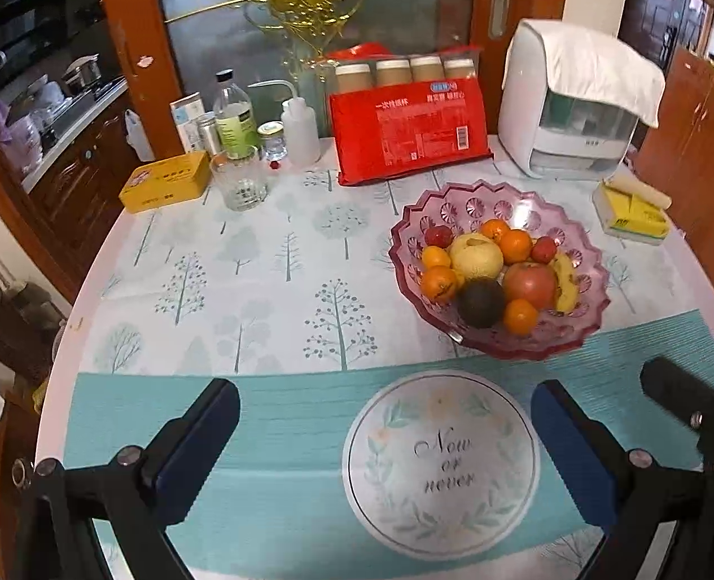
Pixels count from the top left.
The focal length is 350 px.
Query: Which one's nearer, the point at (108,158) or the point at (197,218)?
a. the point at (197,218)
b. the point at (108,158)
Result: a
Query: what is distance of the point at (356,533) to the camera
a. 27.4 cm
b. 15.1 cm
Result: a
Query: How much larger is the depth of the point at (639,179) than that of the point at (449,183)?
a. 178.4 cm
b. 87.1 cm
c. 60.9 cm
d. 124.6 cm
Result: d
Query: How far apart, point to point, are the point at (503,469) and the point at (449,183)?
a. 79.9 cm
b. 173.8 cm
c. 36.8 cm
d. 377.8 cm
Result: c
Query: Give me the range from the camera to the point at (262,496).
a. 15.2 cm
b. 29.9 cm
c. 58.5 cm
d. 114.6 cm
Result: b
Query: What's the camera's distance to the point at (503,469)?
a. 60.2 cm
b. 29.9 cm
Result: b
